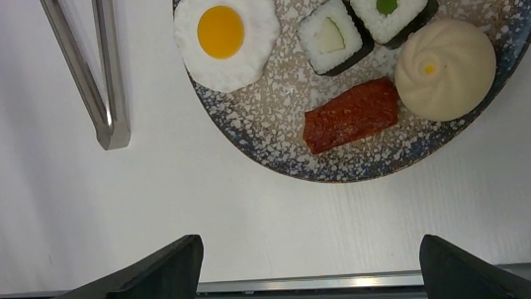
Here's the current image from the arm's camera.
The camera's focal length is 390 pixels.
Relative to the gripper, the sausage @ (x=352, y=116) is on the right.
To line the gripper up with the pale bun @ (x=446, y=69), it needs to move 7.6 cm to the right.
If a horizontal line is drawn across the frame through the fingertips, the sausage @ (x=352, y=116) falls above it.
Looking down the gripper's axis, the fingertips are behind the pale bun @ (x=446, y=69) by 11.0 cm.
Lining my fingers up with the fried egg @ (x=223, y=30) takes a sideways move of 6.8 cm to the left.
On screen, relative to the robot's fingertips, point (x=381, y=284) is lower.
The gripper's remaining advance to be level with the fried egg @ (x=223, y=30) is 21.2 cm.
